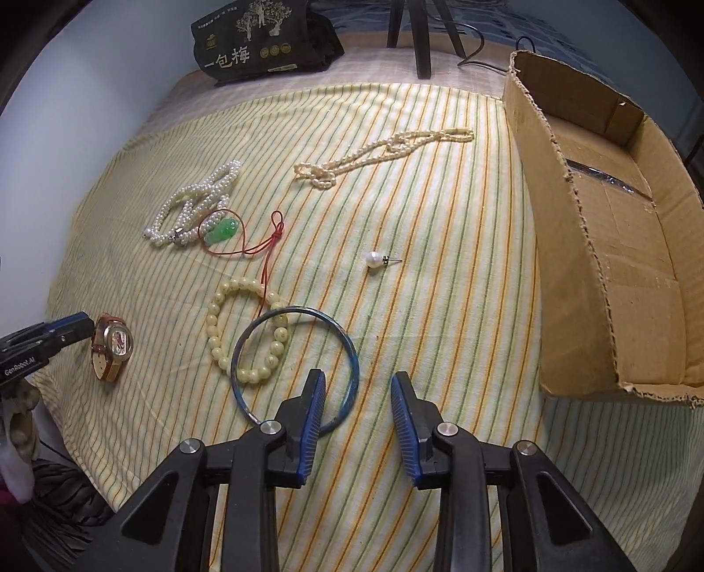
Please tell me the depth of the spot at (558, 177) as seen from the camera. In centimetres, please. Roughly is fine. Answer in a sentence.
The image puts the spot at (558, 177) at a depth of 8 cm.
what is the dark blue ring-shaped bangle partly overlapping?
the pale beaded bracelet
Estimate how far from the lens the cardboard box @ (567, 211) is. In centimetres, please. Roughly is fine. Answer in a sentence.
The cardboard box @ (567, 211) appears at a camera distance of 8 cm.
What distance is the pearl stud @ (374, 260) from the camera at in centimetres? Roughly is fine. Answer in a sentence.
The distance between the camera and the pearl stud @ (374, 260) comes out to 14 cm.
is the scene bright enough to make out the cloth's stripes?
yes, stripes are clearly visible
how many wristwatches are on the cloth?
one
